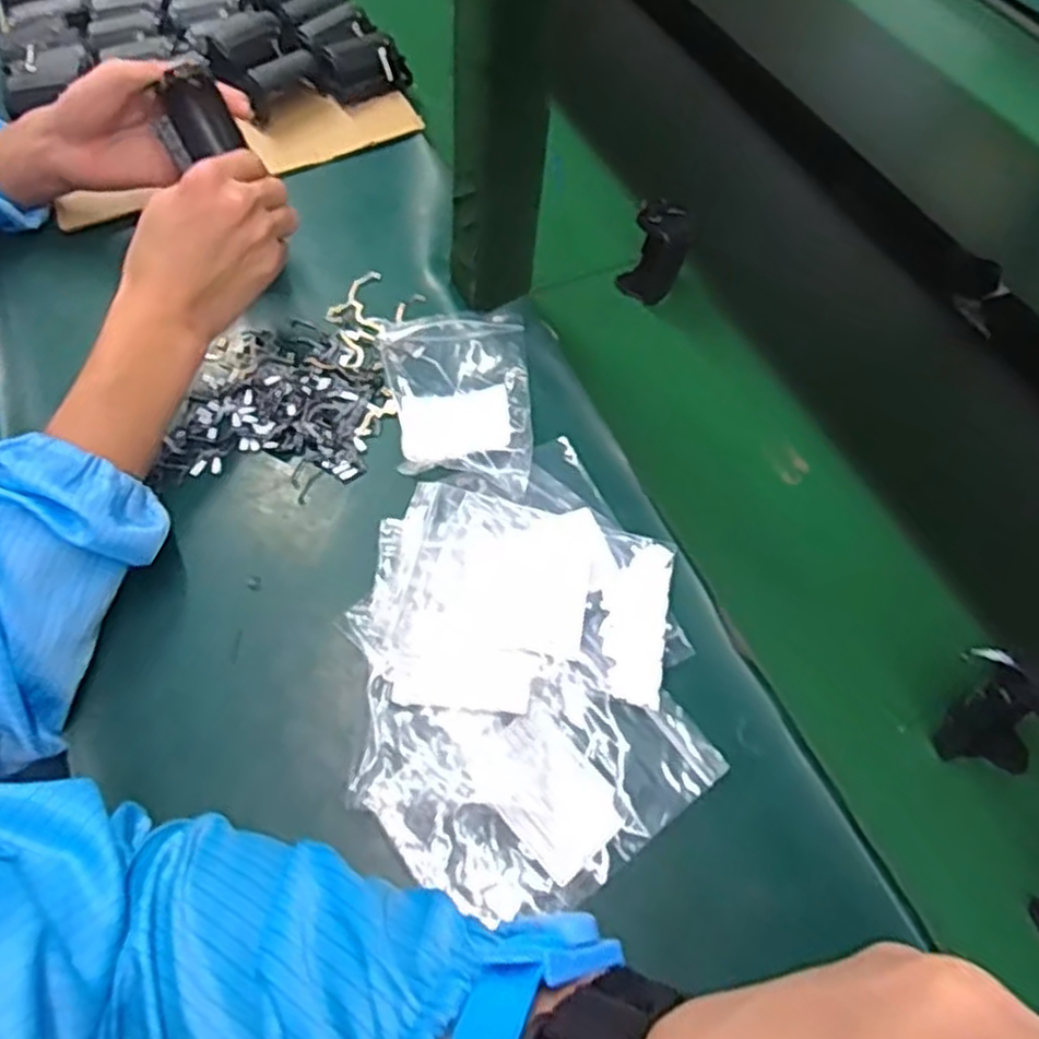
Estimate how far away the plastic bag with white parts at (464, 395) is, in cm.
54.2
